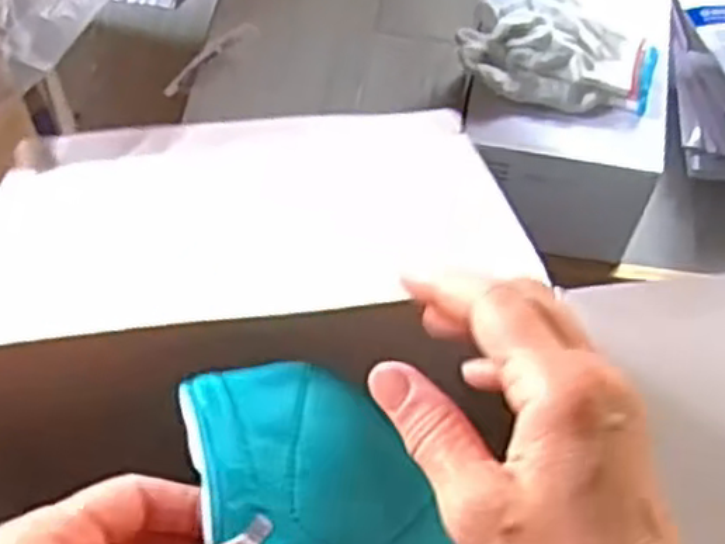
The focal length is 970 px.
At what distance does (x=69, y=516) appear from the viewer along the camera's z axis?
33.6cm

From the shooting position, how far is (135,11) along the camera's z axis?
1316 mm

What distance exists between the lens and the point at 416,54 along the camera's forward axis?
3.688 ft

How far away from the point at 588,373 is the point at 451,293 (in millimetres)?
59

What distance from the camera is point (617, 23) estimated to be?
904mm

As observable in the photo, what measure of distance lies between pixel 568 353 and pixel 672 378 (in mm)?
109

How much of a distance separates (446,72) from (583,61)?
0.855 ft

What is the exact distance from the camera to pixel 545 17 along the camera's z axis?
35.00 inches

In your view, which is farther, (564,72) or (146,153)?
(564,72)

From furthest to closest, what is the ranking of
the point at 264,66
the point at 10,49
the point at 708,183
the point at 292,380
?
1. the point at 264,66
2. the point at 708,183
3. the point at 10,49
4. the point at 292,380

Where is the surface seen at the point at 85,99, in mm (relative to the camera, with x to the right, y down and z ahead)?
(-346, -217, 1234)

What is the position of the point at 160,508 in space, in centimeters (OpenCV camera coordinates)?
(-7.2, 8.5, 35.8)

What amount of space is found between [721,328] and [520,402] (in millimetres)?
135

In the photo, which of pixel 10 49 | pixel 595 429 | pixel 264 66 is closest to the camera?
pixel 595 429

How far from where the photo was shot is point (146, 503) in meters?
0.357

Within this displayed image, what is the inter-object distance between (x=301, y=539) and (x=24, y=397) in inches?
5.77

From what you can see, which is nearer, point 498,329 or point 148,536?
point 498,329

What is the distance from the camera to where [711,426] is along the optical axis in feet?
1.291

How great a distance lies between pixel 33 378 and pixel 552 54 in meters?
0.597

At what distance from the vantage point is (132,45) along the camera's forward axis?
50.78 inches

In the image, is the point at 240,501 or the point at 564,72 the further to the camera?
the point at 564,72

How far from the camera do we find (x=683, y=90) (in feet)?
3.457

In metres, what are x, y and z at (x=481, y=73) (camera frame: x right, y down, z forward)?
(0.108, -0.180, 0.877)
